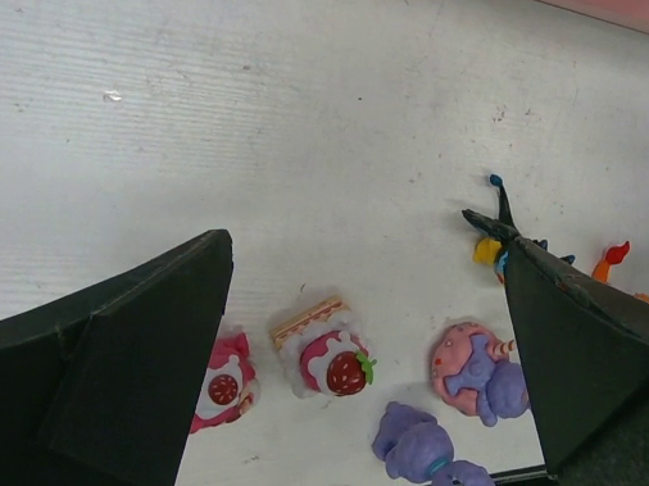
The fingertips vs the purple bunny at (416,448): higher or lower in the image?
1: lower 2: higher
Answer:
2
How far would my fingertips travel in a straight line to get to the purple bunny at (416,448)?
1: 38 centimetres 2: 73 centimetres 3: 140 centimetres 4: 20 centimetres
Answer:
4
